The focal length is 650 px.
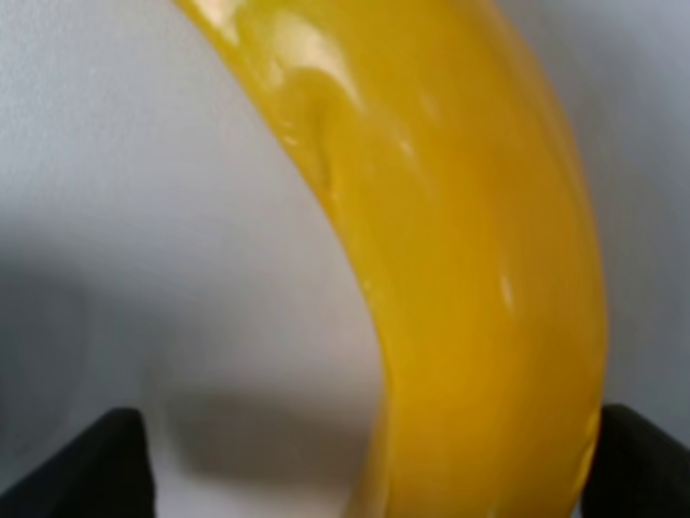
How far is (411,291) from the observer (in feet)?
0.312

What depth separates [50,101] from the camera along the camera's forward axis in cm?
11.8

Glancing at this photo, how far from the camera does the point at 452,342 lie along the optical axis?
0.312 ft

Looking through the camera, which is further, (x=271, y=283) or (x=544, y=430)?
(x=271, y=283)

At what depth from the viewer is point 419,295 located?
0.095 m

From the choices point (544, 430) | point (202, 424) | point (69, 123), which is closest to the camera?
point (544, 430)

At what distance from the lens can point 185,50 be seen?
0.373 feet

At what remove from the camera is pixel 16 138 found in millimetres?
121

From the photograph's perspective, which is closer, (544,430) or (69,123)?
(544,430)

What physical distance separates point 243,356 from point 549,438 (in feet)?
0.214

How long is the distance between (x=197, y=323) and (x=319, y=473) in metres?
0.044

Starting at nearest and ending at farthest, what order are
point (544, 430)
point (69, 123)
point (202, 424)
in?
point (544, 430), point (69, 123), point (202, 424)

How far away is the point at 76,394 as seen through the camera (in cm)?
14.4

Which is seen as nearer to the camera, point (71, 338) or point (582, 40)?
point (582, 40)

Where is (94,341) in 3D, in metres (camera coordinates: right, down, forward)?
(-0.053, 0.017, 0.139)

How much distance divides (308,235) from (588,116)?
0.184ft

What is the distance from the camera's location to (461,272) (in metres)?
0.092

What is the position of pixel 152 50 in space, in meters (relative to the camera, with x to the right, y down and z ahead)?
(-0.033, -0.036, 0.114)

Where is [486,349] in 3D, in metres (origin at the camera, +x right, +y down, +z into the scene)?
(0.020, 0.013, 0.094)

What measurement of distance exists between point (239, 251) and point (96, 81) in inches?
1.56

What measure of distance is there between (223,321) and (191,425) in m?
0.026

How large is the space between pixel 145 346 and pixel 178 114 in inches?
1.98

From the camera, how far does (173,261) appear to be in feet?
0.429
